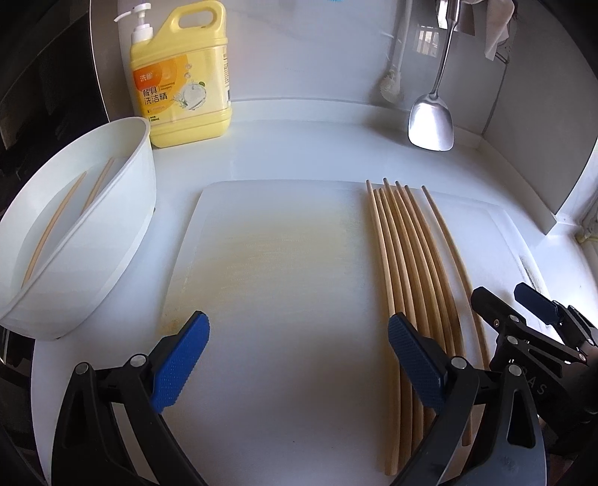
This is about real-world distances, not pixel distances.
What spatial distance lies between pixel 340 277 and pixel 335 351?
0.050 meters

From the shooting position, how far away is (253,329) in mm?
129

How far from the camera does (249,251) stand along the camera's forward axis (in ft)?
0.533

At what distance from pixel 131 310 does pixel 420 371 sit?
18.8 centimetres

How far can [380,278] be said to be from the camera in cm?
15.3

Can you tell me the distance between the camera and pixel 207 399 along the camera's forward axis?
0.330 ft

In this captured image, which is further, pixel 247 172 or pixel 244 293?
pixel 247 172

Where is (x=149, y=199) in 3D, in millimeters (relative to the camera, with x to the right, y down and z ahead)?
(-135, -46, 172)

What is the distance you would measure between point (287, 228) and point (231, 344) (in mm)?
96

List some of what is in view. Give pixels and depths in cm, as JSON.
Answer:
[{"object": "white tub", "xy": [112, 239], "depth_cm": 12.2}]

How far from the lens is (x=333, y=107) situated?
13.08 inches

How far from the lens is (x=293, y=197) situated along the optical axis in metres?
0.200

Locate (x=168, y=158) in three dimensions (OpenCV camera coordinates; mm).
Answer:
(-184, -128, 266)

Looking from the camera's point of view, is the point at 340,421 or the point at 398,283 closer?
the point at 340,421

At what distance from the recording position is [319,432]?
0.093 metres

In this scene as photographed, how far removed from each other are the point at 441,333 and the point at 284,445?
11.7 centimetres

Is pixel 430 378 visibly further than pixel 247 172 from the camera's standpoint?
No

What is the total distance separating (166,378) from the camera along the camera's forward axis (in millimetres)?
63
